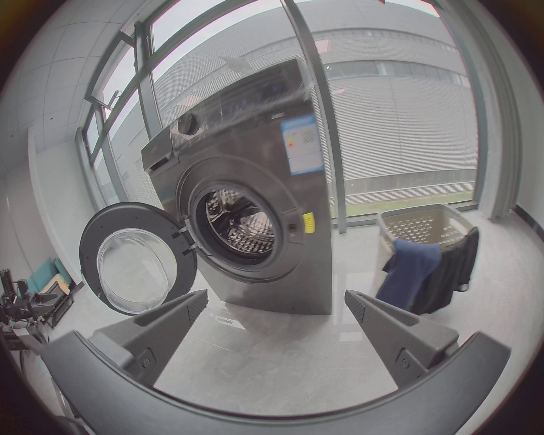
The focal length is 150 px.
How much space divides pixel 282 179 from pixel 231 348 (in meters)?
0.705

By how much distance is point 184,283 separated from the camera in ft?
1.632

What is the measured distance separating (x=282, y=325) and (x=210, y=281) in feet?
1.282

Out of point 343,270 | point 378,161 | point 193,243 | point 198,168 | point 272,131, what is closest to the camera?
point 272,131

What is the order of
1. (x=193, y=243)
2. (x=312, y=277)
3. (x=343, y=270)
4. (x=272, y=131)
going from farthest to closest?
(x=343, y=270)
(x=193, y=243)
(x=312, y=277)
(x=272, y=131)

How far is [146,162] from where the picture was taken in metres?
0.404

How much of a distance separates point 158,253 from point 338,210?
100.5 centimetres

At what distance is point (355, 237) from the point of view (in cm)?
95.7

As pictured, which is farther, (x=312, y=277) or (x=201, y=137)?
(x=312, y=277)

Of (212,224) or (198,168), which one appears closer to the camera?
(198,168)

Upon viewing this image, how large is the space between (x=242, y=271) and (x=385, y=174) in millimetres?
1136

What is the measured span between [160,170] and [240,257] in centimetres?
42.8

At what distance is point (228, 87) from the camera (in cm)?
24.8

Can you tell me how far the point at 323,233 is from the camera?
1.170 ft

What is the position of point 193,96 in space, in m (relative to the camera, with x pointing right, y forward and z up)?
(-0.655, 0.919, 1.008)

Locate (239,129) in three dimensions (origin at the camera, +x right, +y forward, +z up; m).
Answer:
(-0.070, 0.284, 0.187)

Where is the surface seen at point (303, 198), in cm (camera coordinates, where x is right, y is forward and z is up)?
(7.0, 32.8, 4.2)

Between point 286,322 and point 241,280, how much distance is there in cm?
28.3

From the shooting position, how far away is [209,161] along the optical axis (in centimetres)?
34.5

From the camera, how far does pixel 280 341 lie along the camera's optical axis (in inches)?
19.52

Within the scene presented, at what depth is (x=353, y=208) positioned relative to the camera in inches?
42.64

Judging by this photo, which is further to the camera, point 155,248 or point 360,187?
point 360,187

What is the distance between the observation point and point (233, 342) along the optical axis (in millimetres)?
523
